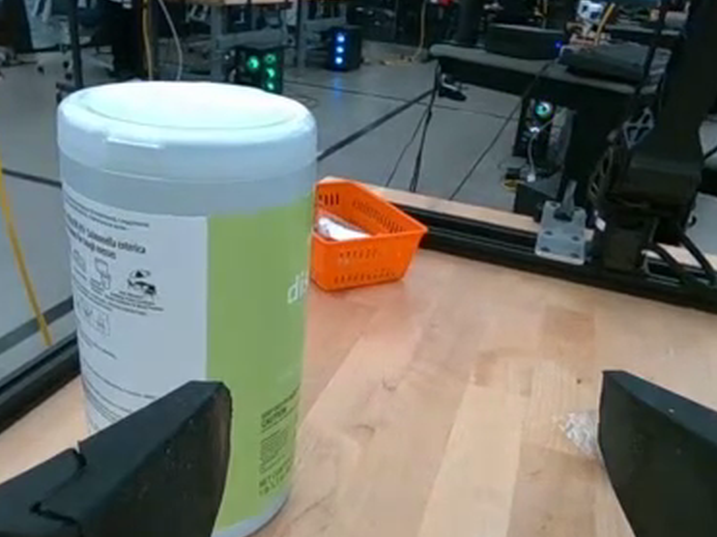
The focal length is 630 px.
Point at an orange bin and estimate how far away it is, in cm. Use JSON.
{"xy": [370, 259], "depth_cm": 58.0}
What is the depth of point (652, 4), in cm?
115.2
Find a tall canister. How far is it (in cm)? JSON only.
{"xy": [188, 153], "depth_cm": 22.4}
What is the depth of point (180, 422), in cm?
8.3
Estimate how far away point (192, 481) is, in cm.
8.6
